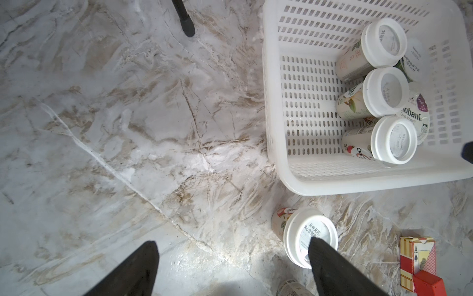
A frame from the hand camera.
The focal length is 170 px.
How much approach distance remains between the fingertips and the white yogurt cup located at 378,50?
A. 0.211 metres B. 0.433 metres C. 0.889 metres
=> A
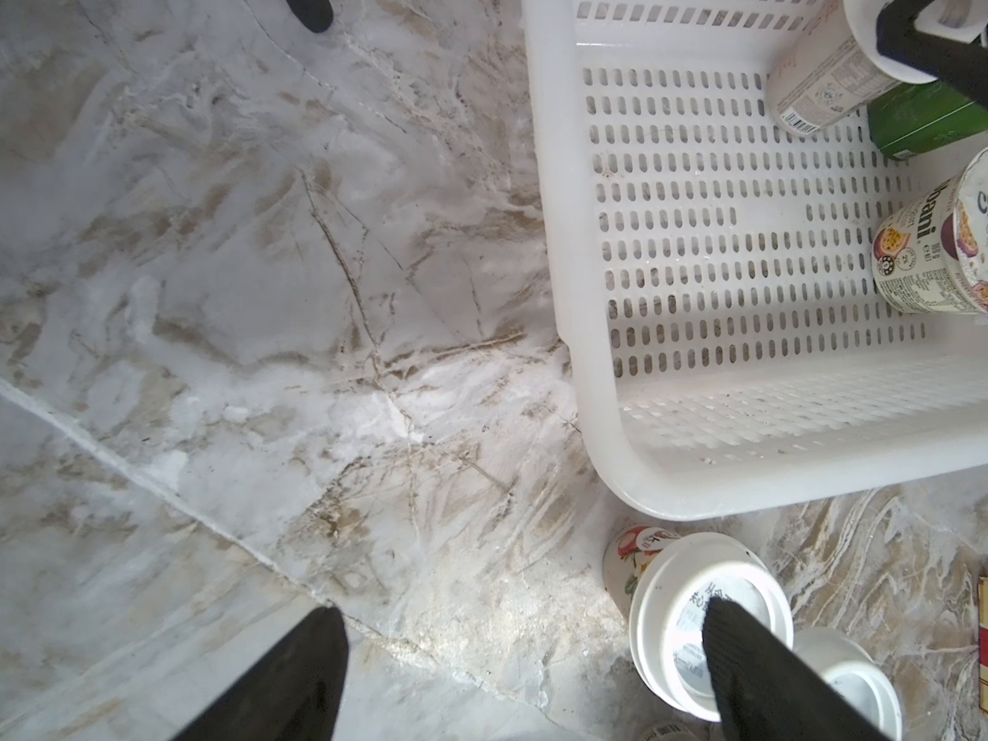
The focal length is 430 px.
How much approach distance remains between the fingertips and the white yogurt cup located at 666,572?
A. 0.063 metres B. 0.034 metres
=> A
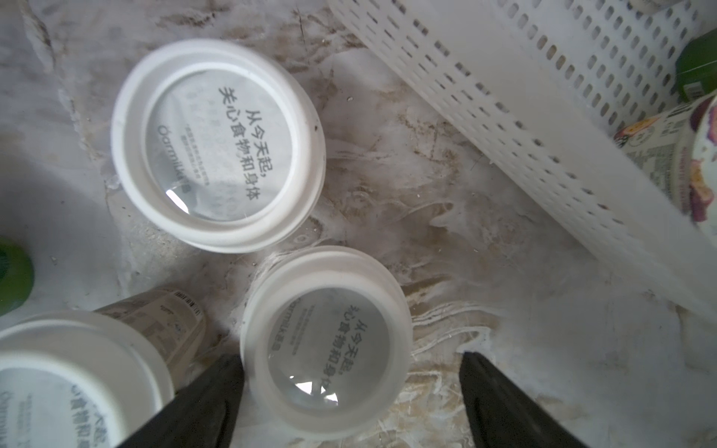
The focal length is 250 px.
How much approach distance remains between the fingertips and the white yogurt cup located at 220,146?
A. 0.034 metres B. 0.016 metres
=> A
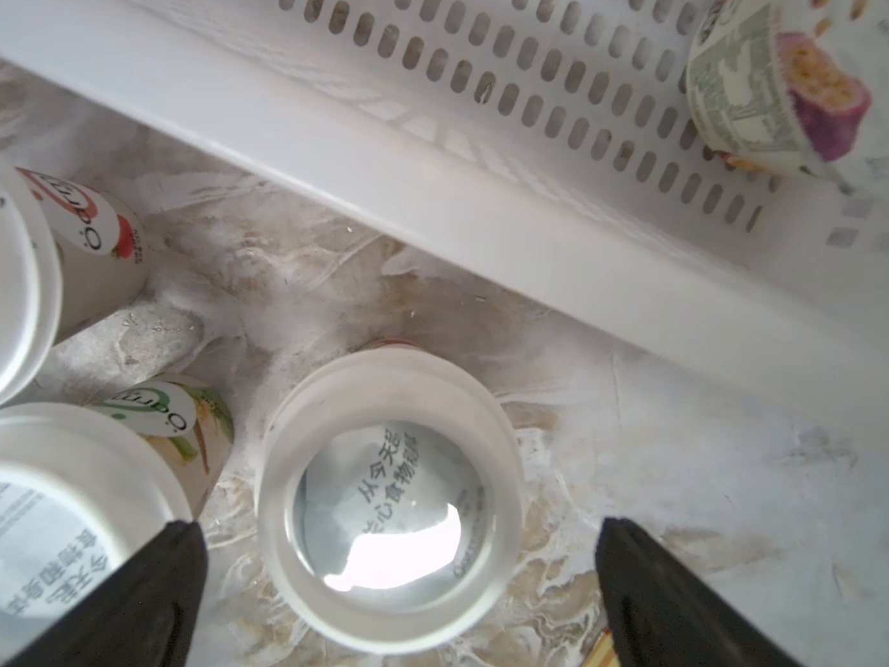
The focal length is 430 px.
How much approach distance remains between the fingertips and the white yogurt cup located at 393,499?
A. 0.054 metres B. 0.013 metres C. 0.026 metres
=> B
